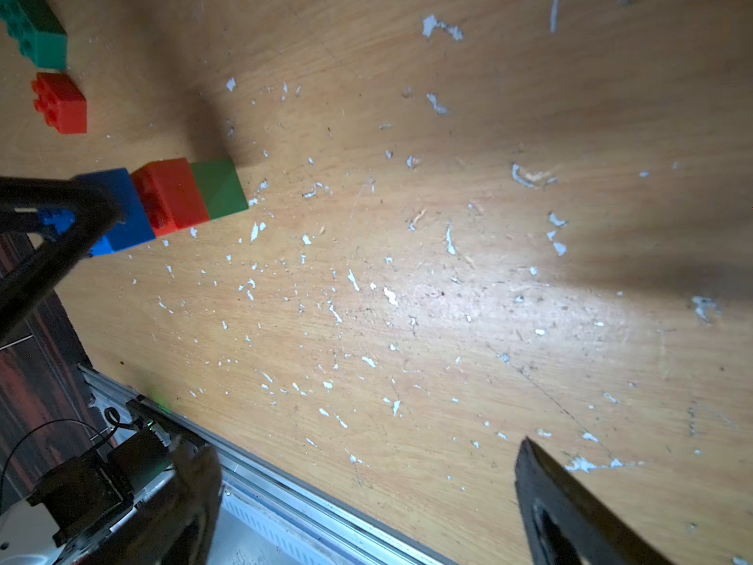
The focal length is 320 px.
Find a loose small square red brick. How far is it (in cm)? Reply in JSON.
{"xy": [61, 102], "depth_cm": 25.8}
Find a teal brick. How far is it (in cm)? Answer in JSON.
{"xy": [33, 27], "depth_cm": 24.0}
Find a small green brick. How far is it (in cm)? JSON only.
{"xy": [219, 188], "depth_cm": 19.4}
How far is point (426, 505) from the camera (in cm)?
22.4
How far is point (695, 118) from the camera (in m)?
0.094
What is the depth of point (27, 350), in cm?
59.6
